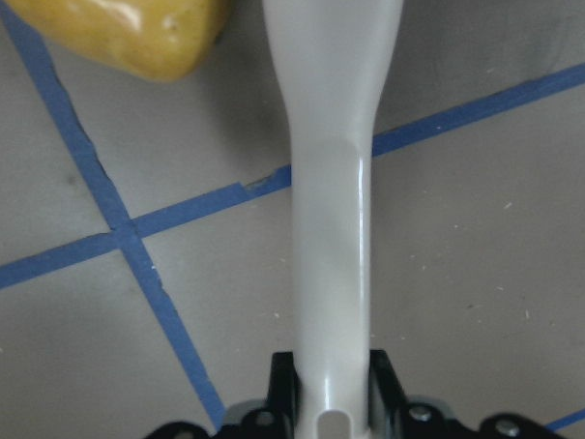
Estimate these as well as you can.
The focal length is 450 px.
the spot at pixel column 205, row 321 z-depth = 221 mm
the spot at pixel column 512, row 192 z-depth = 228 mm
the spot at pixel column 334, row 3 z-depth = 116 mm
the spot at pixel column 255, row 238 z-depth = 209 mm
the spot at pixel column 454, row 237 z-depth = 232 mm
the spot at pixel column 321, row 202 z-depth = 132 mm
